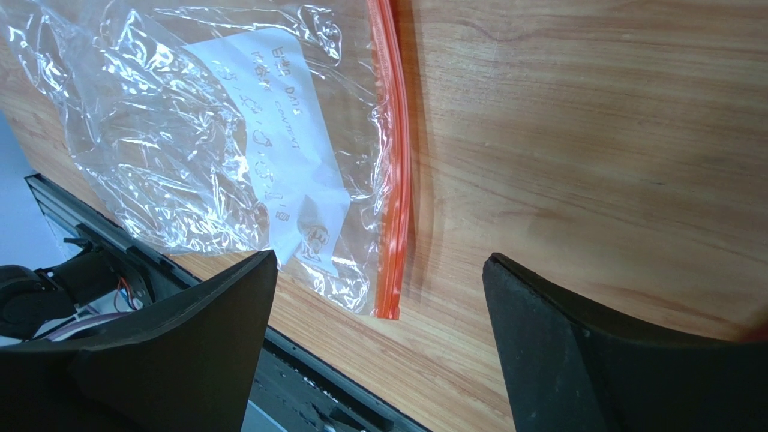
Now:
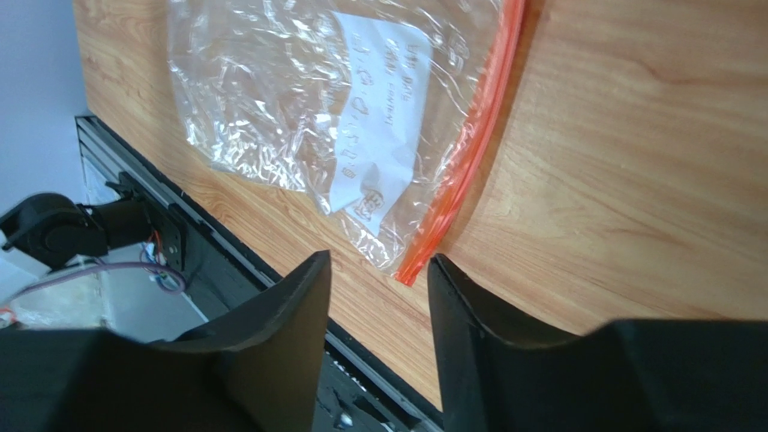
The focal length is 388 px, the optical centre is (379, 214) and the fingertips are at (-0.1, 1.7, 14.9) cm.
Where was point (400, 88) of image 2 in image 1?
[287, 102]
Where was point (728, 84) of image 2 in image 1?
[560, 32]
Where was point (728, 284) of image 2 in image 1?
[620, 254]
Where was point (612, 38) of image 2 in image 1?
[437, 0]
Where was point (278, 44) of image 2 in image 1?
[164, 105]
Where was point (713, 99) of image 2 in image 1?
[551, 52]
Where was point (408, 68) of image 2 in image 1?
[284, 77]
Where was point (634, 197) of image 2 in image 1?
[507, 175]
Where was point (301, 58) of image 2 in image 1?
[190, 110]
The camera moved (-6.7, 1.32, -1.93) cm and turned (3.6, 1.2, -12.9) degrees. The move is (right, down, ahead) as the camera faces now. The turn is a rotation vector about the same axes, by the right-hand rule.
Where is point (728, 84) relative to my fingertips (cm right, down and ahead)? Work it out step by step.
In image 1: (560, 32)
Lens distortion: small
Corrected for the turn = (560, 32) rotated by (-3.6, -1.2, 12.9) degrees = (578, 104)
Parallax in x = 578 − 728 = -150 px
Pixels from centre = 578 − 379 = 199 px
Depth = (focal length × move right − pixels from centre × move ahead) ÷ parallax = (388 × (-6.7) − 199 × (-1.93)) ÷ (-150) = (-2599.6 − (-384.07)) ÷ (-150) = -2215.53 ÷ (-150) = 14.8 cm
Right of the camera ≈ 13.5 cm
Down from the camera ≈ -5.0 cm
Offset = (right, down, depth) − fingertips = (13.5, -5.0, 14.8) − (-0.1, 1.7, 14.9) = (13.6, -6.7, -0.1) cm
Between the fingers? no
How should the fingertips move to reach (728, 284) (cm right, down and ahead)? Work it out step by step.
In image 1: (620, 254)
Lens distortion: small
Corrected for the turn = (620, 254) rotated by (-3.6, -1.2, 12.9) degrees = (594, 330)
Parallax in x = 594 − 728 = -134 px
Pixels from centre = 594 − 379 = 215 px
Depth = (focal length × move right − pixels from centre × move ahead) ÷ parallax = (388 × (-6.7) − 215 × (-1.93)) ÷ (-134) = (-2599.6 − (-414.95)) ÷ (-134) = -2184.65 ÷ (-134) = 16.3 cm
Right of the camera ≈ 14.9 cm
Down from the camera ≈ 3.0 cm
Offset = (right, down, depth) − fingertips = (14.9, 3.0, 16.3) − (-0.1, 1.7, 14.9) = (15.0, 1.3, 1.4) cm
Between the fingers? no
